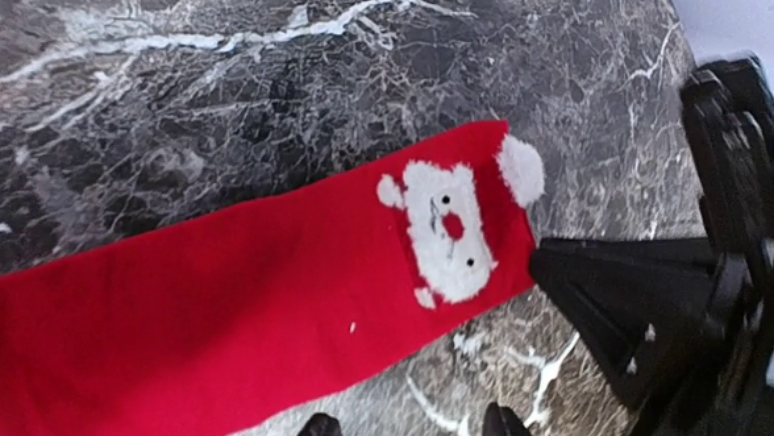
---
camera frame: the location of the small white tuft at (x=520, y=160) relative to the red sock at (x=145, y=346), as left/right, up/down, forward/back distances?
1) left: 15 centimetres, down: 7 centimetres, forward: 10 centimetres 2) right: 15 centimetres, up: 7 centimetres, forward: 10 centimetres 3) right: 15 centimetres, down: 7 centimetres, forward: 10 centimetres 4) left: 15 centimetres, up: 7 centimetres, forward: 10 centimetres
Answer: 2)
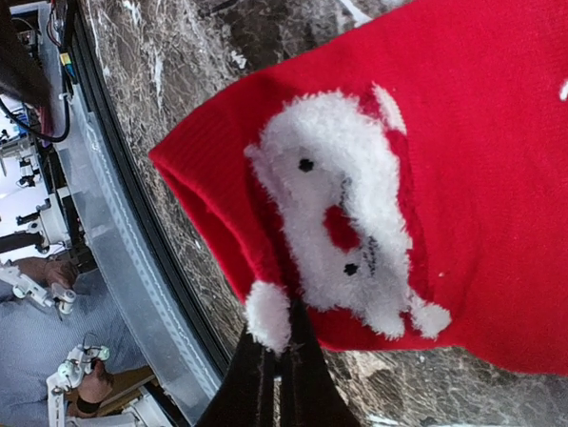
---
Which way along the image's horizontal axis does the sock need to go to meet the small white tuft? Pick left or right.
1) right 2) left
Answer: 2)
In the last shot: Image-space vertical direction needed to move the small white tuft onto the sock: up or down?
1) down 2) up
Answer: 2)
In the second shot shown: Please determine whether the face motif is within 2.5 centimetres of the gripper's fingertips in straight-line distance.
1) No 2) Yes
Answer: 1)
